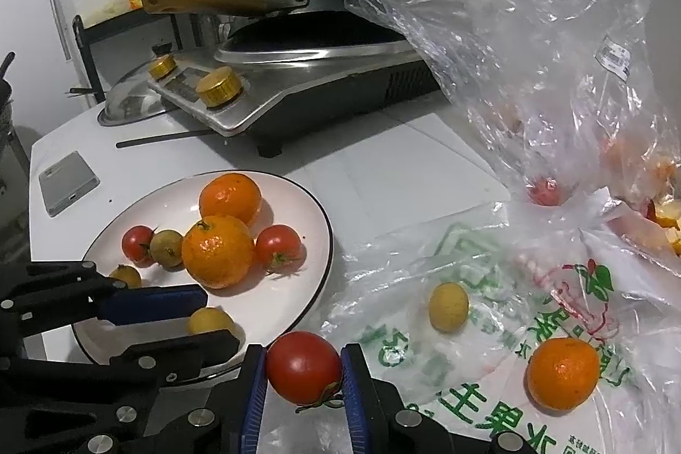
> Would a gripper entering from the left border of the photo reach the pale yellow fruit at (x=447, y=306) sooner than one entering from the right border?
no
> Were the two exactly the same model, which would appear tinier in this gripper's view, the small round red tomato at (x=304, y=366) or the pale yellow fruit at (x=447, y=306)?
the pale yellow fruit
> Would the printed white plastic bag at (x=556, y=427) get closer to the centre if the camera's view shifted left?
no
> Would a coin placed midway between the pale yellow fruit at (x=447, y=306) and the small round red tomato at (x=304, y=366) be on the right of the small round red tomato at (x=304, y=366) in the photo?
yes
